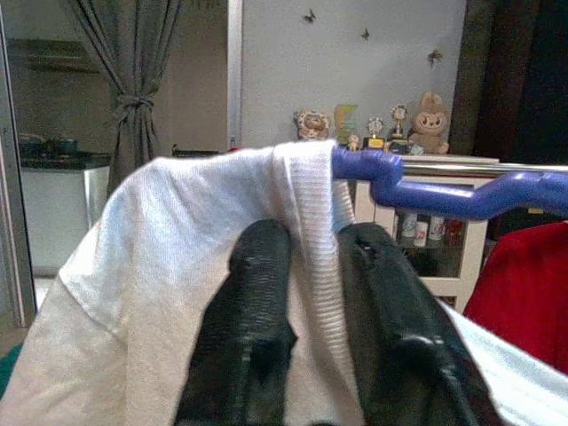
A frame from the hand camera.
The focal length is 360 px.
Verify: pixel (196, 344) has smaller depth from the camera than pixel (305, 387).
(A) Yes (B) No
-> A
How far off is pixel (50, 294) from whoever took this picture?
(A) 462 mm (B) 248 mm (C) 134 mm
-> C
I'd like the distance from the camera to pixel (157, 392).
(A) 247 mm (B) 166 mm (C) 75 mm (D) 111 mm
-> D
